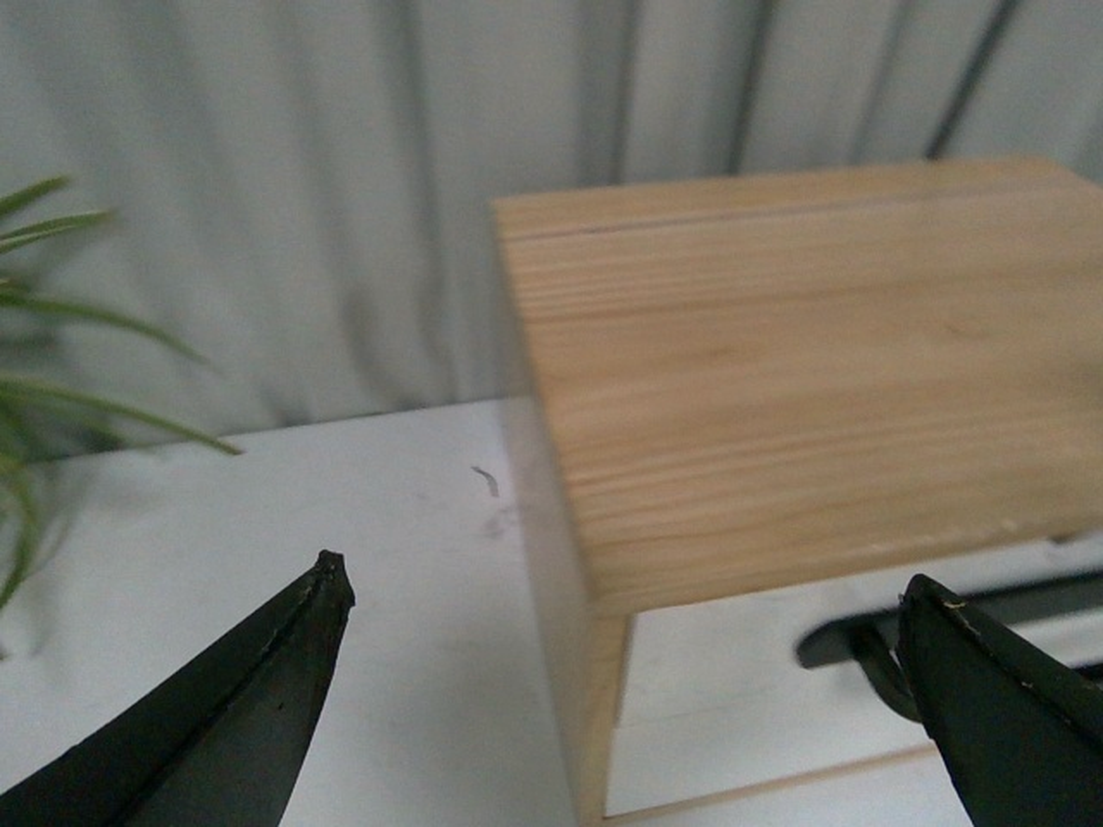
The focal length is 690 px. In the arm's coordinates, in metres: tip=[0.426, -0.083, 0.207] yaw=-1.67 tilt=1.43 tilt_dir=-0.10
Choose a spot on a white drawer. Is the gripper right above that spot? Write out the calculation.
White drawer: at (740, 688)
Spot straight below the gripper: (592, 800)
Gap right in the image ~ 0.059 m
Gap up in the image ~ 0.069 m
Image right, in the arm's axes = (cos(yaw), sin(yaw)) = (cos(-1.67), sin(-1.67)) = (-0.099, -0.995)
Image up, in the arm's axes = (-sin(yaw), cos(yaw)) = (0.995, -0.099)
Move = gap right * image right + gap up * image up = 0.059 * (-0.099, -0.995) + 0.069 * (0.995, -0.099) = (0.063, -0.066) m
Target = tip + move = (0.426, -0.083) + (0.063, -0.066) = (0.489, -0.149) m
Distance to move = sqrt(0.063**2 + (-0.066)**2) = 0.091 m
Lined up (within 0.02 m)? 0.091 >= 0.02, so no
